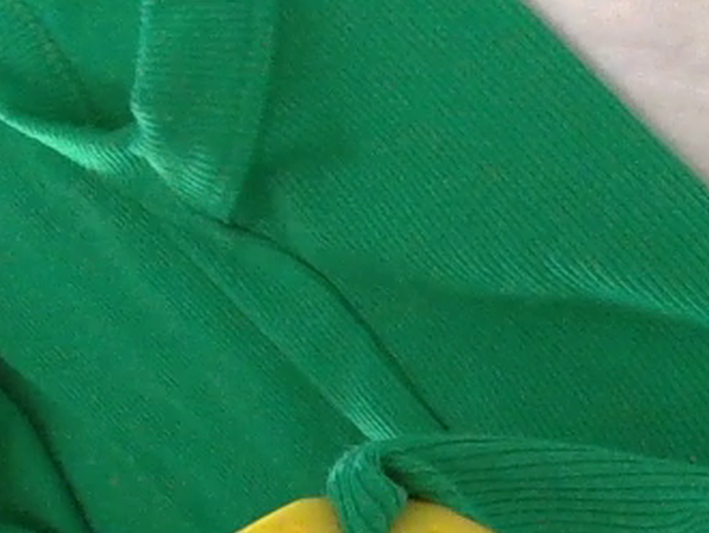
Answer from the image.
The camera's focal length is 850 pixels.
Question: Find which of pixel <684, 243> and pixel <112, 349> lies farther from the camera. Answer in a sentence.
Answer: That's pixel <112, 349>.

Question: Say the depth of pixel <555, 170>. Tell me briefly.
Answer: Somewhere near 0.150 metres.

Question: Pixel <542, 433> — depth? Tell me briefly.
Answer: 0.164 metres from the camera.

